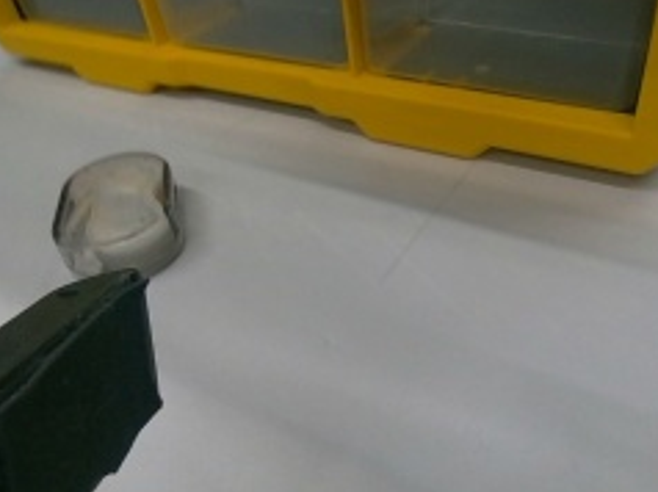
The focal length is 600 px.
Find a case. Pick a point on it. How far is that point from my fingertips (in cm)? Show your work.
Where the fingertips would meet: at (444, 308), depth ≈ 11.2 cm
Case: at (117, 211), depth ≈ 20.9 cm
Forward = object depth - fingertip depth = 20.9 - 11.2 = 9.7 cm
Right of the fingertips ≈ -10.6 cm
Down from the fingertips ≈ -2.8 cm
Straight-line distance = sqrt(forward^2 + right^2 + down^2) = sqrt(9.7^2 + (-10.6)^2 + (-2.8)^2) = 14.6 cm
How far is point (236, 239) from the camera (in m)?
0.221
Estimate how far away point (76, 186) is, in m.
0.225
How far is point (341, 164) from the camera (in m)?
0.256
